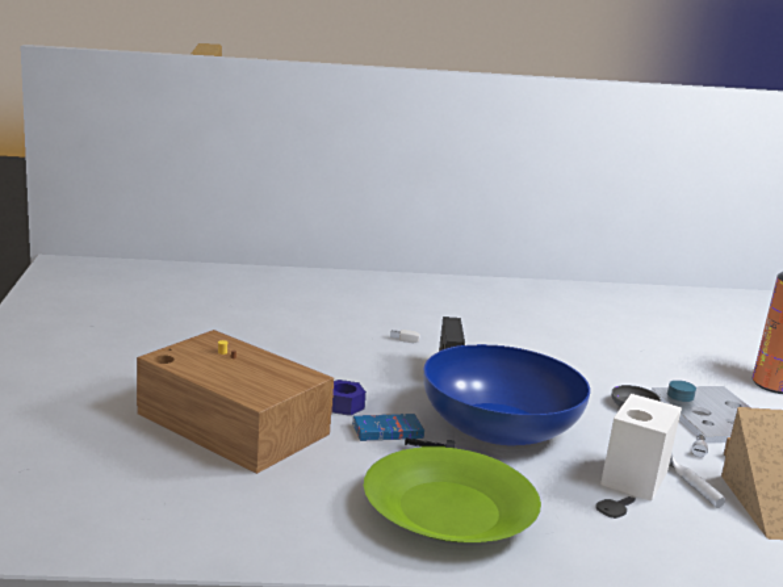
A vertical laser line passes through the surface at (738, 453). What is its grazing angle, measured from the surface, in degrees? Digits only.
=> 0
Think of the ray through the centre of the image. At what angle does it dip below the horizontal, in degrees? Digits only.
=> 20
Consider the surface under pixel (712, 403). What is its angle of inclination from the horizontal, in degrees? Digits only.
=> 1
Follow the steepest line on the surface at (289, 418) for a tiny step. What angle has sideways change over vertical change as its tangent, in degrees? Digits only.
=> 0
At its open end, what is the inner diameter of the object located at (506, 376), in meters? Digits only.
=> 0.160
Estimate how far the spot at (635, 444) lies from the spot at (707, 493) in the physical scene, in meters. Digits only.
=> 0.082
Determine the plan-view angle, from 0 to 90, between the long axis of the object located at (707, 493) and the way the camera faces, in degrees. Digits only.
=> 21
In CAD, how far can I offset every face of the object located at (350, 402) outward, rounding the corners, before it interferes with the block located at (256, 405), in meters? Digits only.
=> 0.036
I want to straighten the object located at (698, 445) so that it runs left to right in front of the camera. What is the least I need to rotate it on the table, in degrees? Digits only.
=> 71
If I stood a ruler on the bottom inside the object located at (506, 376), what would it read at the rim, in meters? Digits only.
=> 0.052
